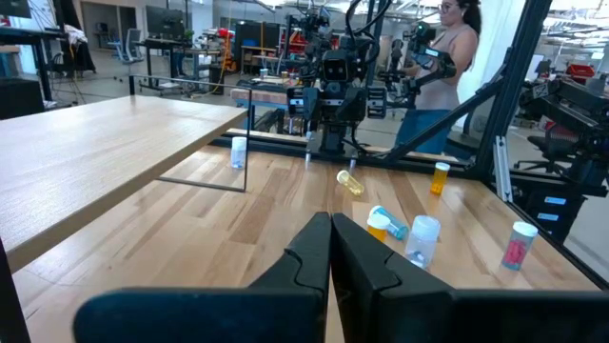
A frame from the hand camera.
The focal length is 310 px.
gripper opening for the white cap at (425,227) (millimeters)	31
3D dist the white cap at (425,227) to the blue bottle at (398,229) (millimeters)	82
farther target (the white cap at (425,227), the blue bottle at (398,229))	blue bottle
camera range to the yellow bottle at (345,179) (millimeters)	615
